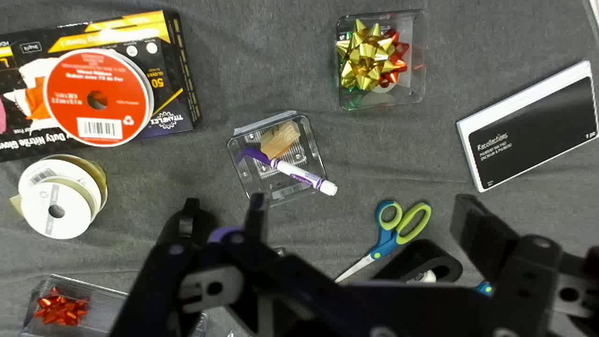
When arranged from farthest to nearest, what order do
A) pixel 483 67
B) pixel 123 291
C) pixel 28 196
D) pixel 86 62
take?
pixel 123 291, pixel 483 67, pixel 28 196, pixel 86 62

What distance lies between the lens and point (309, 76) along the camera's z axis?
455 millimetres

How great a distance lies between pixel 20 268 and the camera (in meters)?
0.507

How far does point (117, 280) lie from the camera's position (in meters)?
0.532

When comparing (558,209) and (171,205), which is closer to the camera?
(171,205)

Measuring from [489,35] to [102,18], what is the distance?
1.613 ft

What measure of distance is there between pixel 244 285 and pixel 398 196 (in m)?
0.467

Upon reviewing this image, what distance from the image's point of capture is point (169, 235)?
1.392ft

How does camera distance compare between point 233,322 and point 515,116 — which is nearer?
point 515,116

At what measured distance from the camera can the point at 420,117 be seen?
501 millimetres

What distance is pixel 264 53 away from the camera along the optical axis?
1.433ft

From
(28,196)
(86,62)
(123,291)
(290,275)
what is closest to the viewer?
(290,275)

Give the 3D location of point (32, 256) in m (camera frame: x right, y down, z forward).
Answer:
(-0.391, 0.125, 0.501)

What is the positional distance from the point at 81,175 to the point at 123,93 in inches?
6.14

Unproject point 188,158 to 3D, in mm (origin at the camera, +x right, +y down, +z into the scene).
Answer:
(-155, -16, 474)

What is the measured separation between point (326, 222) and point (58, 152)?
38.5 centimetres

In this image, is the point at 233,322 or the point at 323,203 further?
the point at 233,322

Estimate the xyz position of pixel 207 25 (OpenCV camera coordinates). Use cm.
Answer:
(-11.4, -17.5, 41.7)

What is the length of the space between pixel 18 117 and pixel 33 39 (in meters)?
0.089

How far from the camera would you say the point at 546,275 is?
3.58 inches

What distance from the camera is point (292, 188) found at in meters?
0.517

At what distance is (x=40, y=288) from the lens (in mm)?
522

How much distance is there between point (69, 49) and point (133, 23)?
7.3cm
